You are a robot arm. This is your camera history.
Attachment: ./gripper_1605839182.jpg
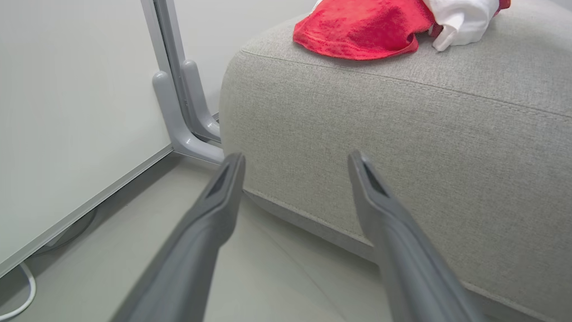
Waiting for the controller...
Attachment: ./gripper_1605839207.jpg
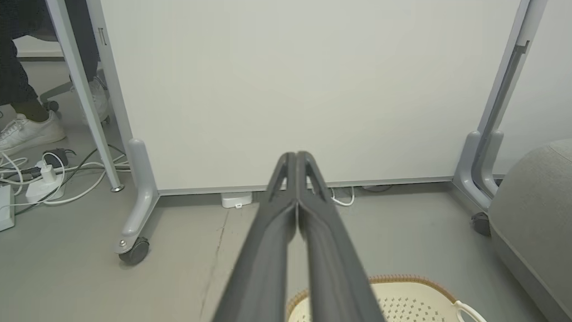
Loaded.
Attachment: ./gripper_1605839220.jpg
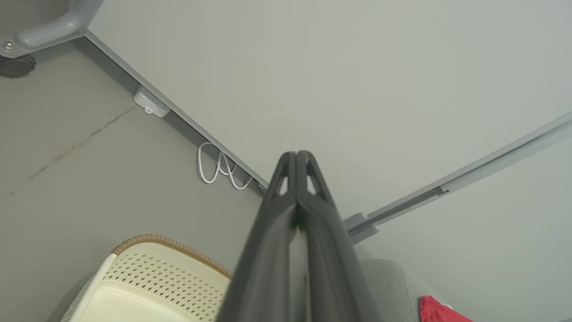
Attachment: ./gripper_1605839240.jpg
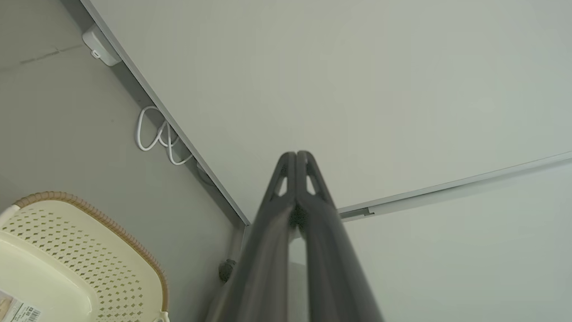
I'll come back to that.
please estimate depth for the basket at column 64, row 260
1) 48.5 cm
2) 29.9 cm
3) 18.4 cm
1) 48.5 cm
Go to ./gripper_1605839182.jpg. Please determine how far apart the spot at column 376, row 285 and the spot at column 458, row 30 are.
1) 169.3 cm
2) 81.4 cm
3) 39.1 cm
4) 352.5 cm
3) 39.1 cm
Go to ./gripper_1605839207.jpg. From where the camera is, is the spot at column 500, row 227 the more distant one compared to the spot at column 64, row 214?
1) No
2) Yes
1) No
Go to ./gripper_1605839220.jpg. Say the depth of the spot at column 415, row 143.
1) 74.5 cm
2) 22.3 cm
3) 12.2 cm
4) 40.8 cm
1) 74.5 cm
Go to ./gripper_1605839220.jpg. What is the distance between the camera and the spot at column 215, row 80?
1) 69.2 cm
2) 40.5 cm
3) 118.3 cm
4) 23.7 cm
1) 69.2 cm
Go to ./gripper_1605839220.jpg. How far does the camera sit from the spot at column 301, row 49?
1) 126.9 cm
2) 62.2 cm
2) 62.2 cm
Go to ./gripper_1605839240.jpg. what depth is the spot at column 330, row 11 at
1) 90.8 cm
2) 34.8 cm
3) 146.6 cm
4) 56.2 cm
4) 56.2 cm
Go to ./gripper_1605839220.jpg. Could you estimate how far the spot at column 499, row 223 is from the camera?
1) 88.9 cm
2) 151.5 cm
1) 88.9 cm
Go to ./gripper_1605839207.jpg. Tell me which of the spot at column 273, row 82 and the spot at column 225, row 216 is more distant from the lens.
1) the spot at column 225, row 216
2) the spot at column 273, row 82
1) the spot at column 225, row 216
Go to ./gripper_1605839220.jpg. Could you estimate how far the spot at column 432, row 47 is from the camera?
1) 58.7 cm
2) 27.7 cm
1) 58.7 cm
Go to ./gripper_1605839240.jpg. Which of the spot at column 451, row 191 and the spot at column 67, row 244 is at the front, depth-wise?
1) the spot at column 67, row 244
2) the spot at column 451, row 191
1) the spot at column 67, row 244
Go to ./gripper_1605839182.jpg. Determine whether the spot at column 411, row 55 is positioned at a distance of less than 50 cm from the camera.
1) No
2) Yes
2) Yes
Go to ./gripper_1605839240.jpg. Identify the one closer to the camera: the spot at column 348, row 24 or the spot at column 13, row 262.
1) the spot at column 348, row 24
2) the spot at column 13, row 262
2) the spot at column 13, row 262
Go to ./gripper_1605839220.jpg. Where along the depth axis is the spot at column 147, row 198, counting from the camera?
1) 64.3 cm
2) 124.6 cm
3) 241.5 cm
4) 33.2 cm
1) 64.3 cm
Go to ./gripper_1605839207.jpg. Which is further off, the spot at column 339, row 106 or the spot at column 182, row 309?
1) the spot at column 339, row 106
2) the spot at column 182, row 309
1) the spot at column 339, row 106
